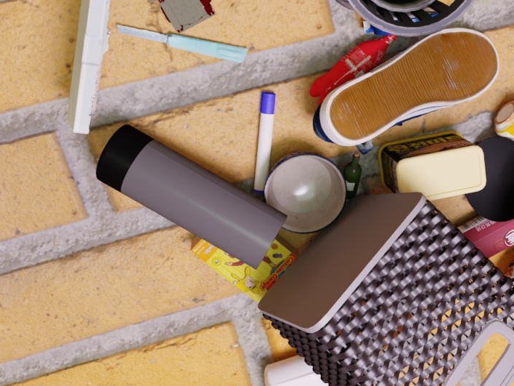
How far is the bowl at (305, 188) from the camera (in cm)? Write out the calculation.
Edges: (264, 193), (346, 193)
True size across the line of sight: about 11.6 cm
Size in the image = 346 - 264 = 82 px
Focal length: about 670 px
Depth = focal length * true size / size in the image = 670 * 11.6 / 82 = 94.8 cm
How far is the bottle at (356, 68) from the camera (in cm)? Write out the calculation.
Edges: (309, 94), (396, 36)
True size across the line of sight: about 14.3 cm
Size in the image = sqrt((396 - 309)^2 + (94 - 36)^2) = 105 px
Depth = focal length * true size / size in the image = 670 * 14.3 / 105 = 91.2 cm
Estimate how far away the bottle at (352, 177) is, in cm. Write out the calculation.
Edges: (357, 151), (346, 198)
True size across the line of sight: about 6.9 cm
Size in the image = sqrt((357 - 346)^2 + (198 - 151)^2) = 48 px
Depth = focal length * true size / size in the image = 670 * 6.9 / 48 = 96.3 cm
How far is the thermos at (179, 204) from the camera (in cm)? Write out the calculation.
Edges: (104, 147), (272, 242)
True size across the line of sight: about 25.3 cm
Size in the image = sqrt((272 - 104)^2 + (242 - 147)^2) = 193 px
Depth = focal length * true size / size in the image = 670 * 25.3 / 193 = 87.8 cm
